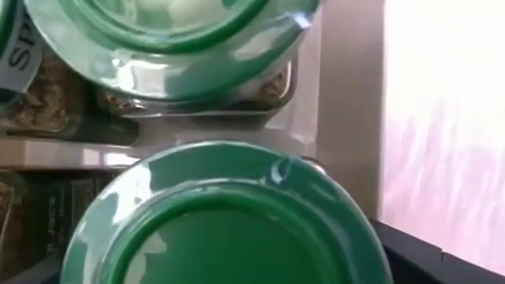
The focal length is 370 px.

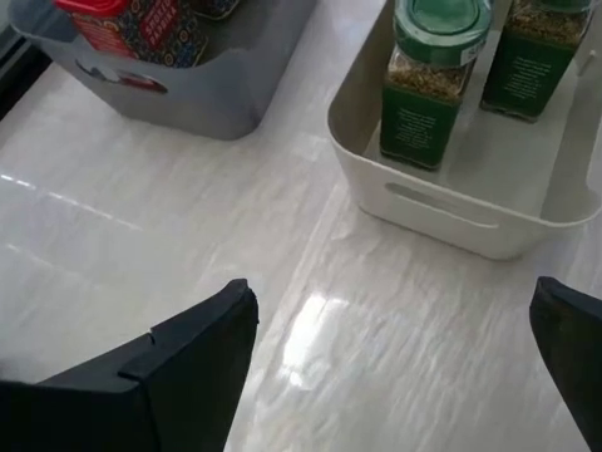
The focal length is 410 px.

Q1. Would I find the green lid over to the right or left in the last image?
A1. right

